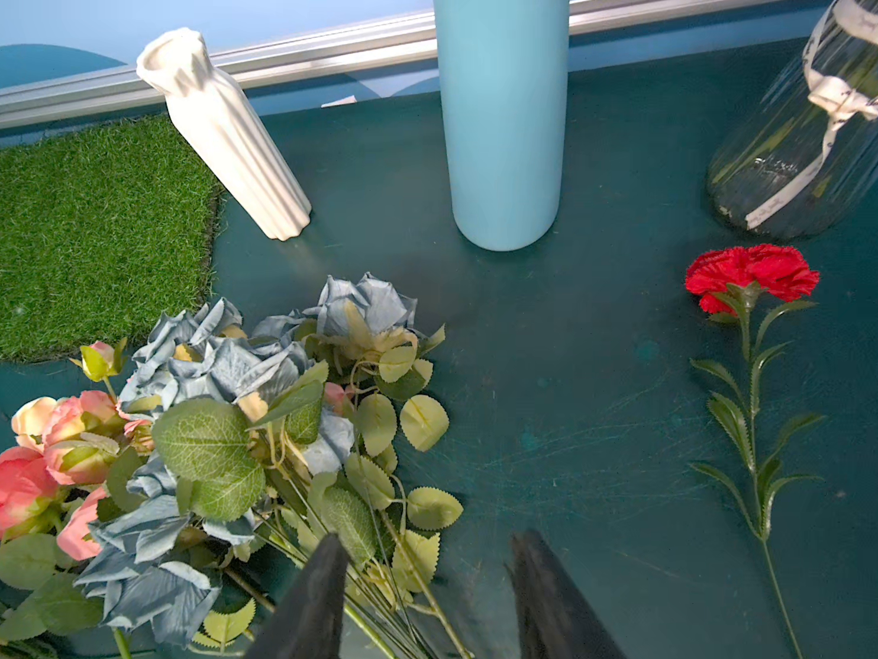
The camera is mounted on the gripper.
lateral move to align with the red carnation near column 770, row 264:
Right 240 millimeters.
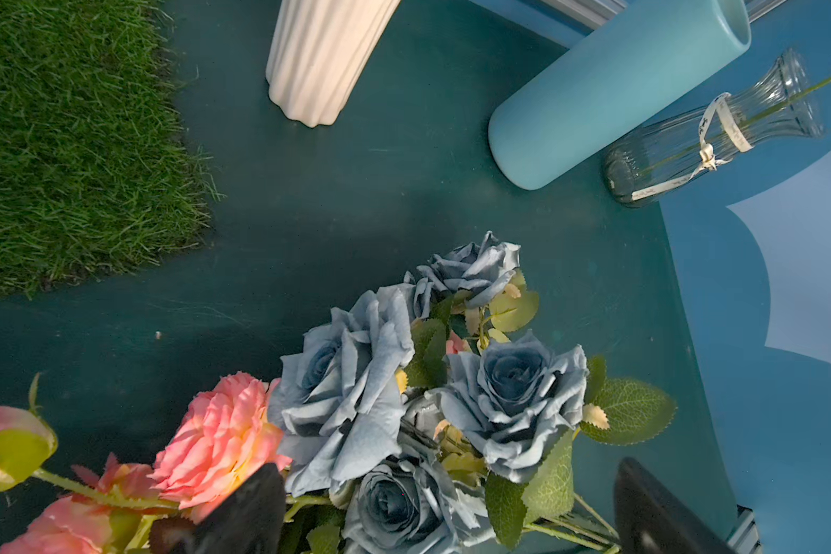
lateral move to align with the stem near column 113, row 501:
Left 151 millimeters.
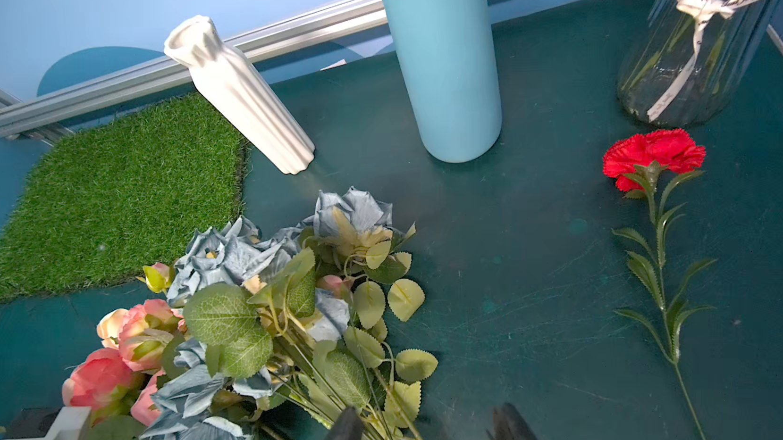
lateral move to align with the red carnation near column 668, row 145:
Right 214 millimeters.
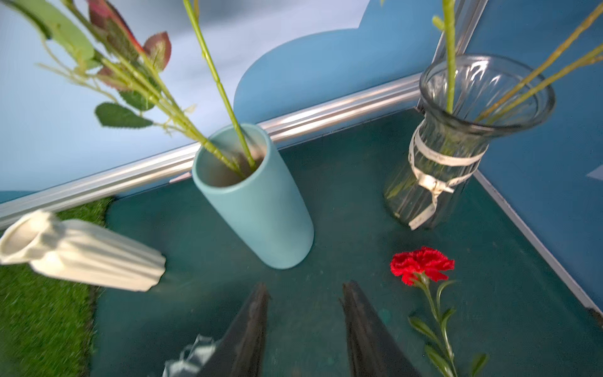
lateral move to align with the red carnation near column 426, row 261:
Right 156 millimeters.
